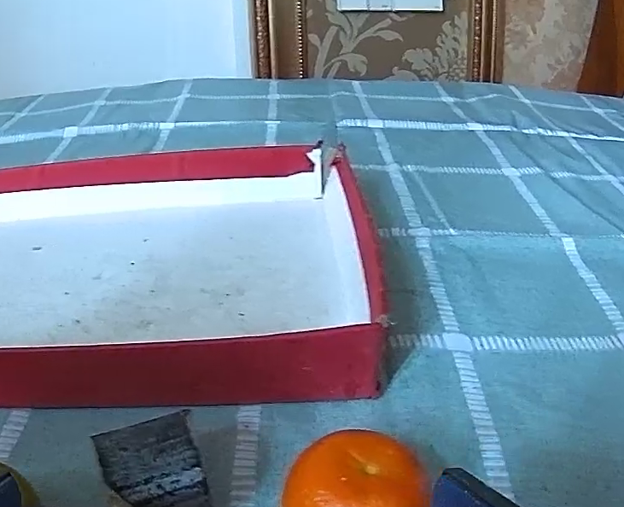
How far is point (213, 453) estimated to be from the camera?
0.700ft

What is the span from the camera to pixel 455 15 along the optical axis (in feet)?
3.121

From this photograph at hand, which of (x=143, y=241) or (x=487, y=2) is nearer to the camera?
(x=143, y=241)

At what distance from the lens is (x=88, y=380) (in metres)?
0.219

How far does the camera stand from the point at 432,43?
0.960 m

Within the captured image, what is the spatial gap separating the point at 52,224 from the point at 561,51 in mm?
1030

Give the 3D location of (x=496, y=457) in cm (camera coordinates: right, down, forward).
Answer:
(6.7, 7.1, 21.3)

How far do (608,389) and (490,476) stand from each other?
0.078 metres

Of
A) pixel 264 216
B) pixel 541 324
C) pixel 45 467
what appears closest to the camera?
pixel 45 467

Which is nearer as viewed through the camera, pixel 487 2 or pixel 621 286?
pixel 621 286

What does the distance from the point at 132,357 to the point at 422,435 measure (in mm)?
108

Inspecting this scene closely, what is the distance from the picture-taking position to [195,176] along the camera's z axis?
38.1 cm

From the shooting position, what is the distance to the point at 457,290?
31.2 centimetres

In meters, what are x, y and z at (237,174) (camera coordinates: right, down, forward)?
(-0.044, -0.048, 0.383)

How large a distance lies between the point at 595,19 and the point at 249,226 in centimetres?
98.2

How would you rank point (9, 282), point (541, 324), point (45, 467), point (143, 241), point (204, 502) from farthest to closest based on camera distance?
point (143, 241) → point (9, 282) → point (541, 324) → point (45, 467) → point (204, 502)

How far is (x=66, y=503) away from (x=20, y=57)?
84.8cm

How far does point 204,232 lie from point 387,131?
0.767ft

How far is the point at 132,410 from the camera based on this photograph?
0.748 feet

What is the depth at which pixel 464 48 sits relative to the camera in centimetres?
98.2

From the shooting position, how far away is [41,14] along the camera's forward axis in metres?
0.841

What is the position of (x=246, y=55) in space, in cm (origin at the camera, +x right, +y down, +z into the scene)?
(-9.1, -29.4, 91.3)
